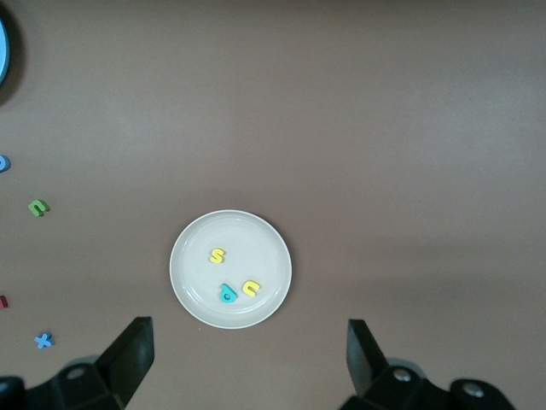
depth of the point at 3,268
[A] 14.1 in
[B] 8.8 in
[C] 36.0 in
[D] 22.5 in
[D] 22.5 in
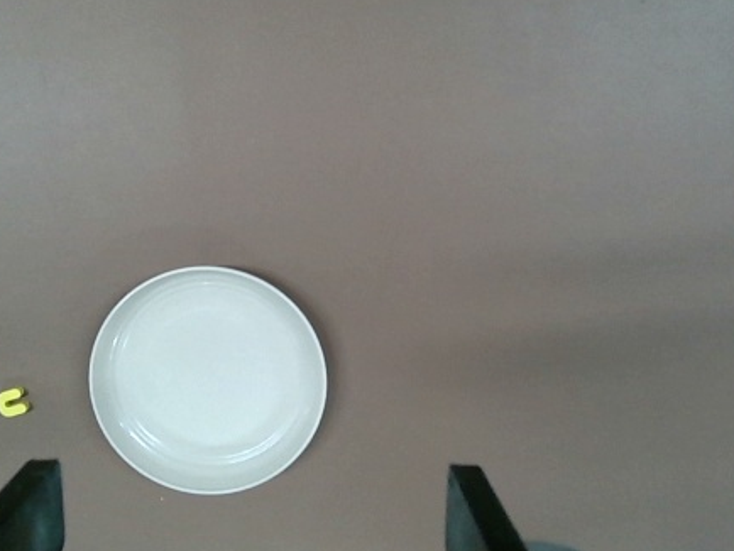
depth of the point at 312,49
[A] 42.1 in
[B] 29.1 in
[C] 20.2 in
[C] 20.2 in
